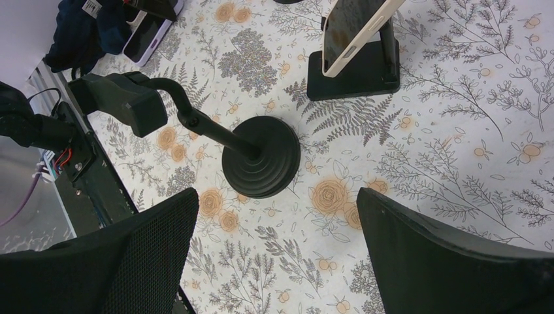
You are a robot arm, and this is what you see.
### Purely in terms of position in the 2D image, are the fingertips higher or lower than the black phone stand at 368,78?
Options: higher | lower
lower

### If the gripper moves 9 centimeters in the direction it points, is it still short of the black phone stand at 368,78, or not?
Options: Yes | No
Yes

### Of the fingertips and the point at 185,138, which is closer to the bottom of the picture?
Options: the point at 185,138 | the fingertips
the fingertips

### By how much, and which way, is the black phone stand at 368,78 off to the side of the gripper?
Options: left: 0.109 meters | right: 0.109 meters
right: 0.109 meters

